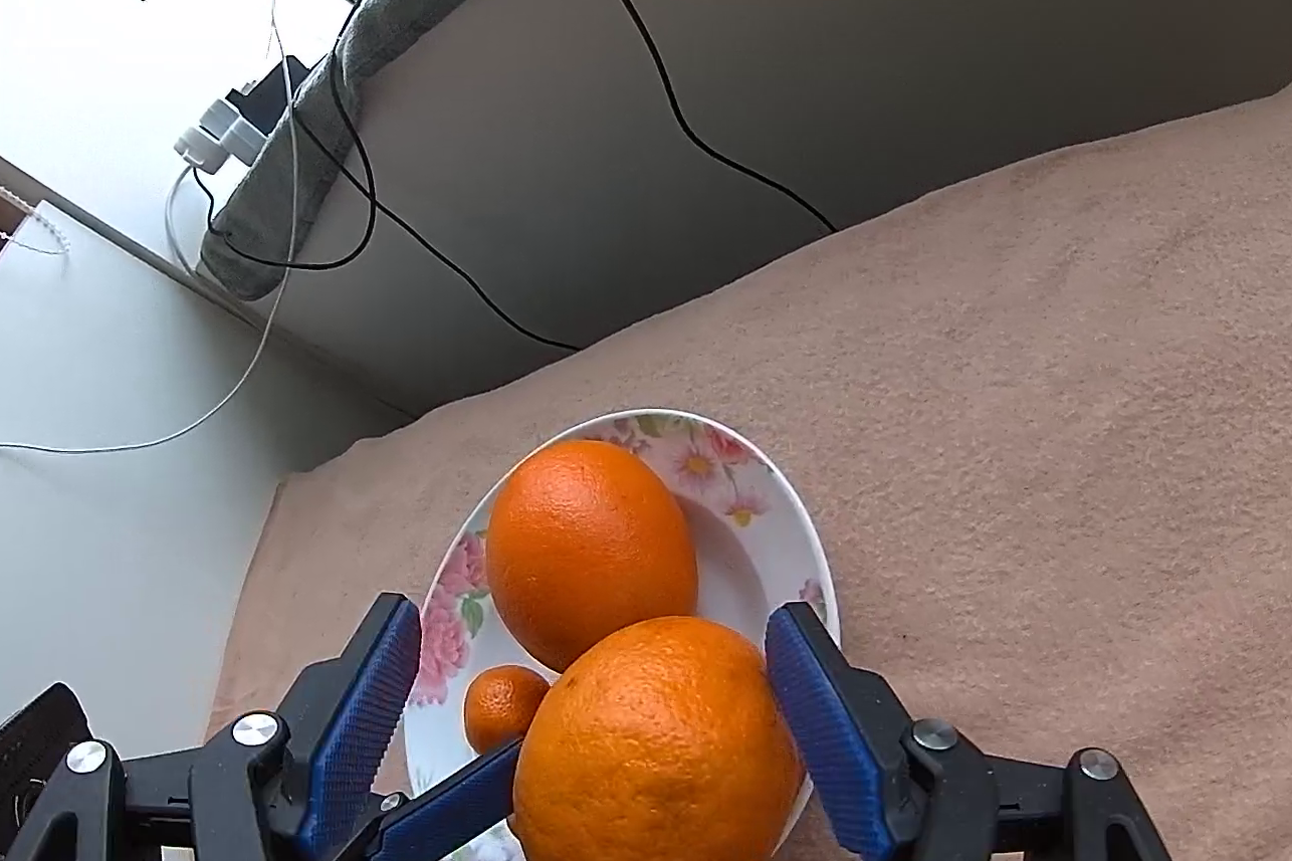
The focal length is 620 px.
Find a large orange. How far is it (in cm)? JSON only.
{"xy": [590, 546], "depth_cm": 16.6}
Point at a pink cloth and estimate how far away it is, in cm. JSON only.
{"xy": [1070, 410], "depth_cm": 13.7}
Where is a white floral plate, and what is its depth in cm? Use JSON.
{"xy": [758, 546], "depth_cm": 17.2}
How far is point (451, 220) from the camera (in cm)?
41.6
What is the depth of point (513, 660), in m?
0.238
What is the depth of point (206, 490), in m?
0.513
